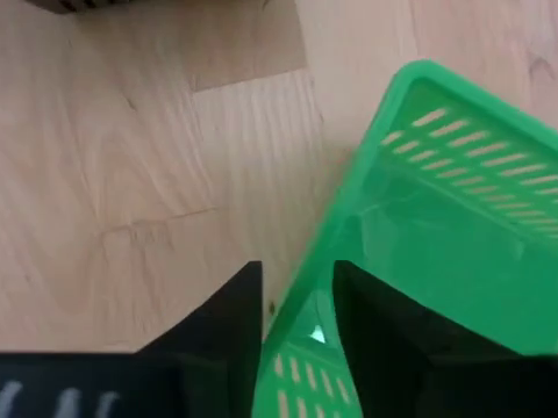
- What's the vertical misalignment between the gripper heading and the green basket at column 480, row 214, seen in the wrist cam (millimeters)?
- Up 5 millimetres
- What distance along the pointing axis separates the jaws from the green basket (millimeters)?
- About 37 millimetres
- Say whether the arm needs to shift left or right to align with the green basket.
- Right
